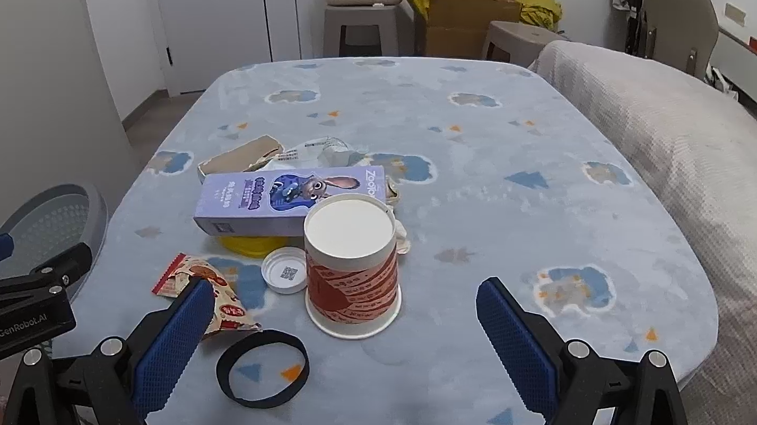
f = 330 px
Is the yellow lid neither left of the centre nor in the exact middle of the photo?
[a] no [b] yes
[a]
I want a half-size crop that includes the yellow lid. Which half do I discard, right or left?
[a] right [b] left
[a]
